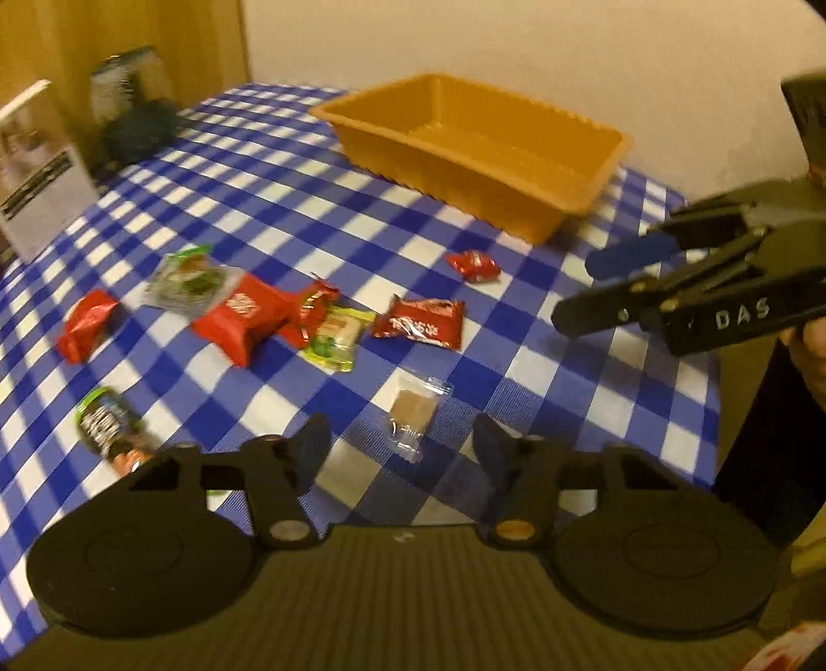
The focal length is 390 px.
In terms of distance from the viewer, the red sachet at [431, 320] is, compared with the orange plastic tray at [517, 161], closer.
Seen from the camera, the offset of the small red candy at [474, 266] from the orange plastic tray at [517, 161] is 79mm left, 142mm down and 131mm back.
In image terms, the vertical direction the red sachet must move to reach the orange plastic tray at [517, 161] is up.
